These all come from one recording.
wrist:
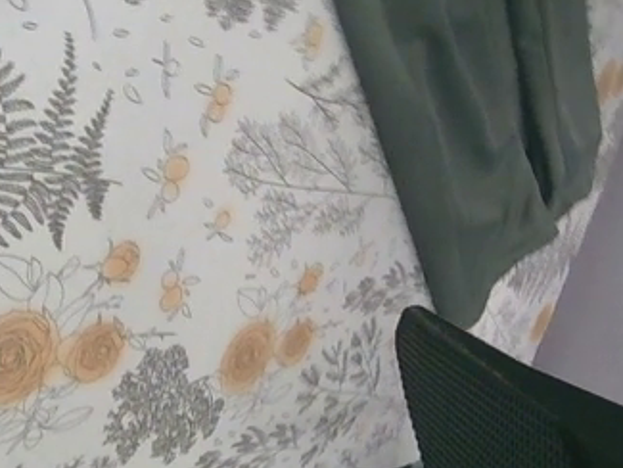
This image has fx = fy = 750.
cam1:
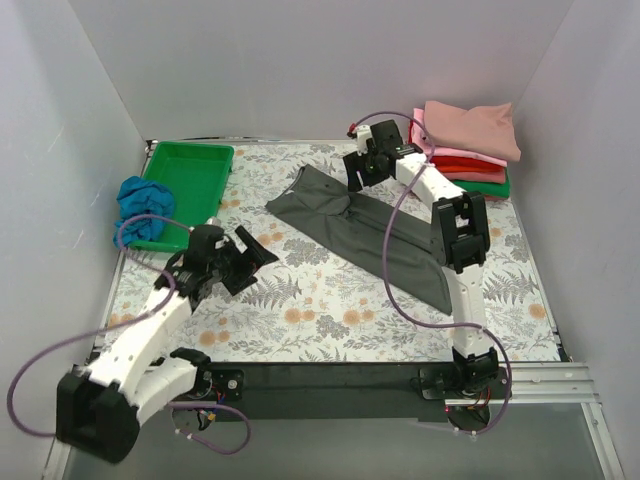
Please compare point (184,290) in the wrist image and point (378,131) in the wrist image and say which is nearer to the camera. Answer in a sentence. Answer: When point (184,290) in the wrist image and point (378,131) in the wrist image are compared by distance to the camera, the closer is point (184,290) in the wrist image.
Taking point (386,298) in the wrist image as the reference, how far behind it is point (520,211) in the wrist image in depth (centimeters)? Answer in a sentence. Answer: The depth of point (520,211) in the wrist image exceeds that of point (386,298) in the wrist image by 9.3 cm.
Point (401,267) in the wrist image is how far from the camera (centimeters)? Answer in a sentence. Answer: Looking through the camera, point (401,267) in the wrist image is about 49.4 cm away.
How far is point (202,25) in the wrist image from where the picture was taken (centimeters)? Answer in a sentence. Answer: From the lens, point (202,25) in the wrist image is about 28.6 cm away.
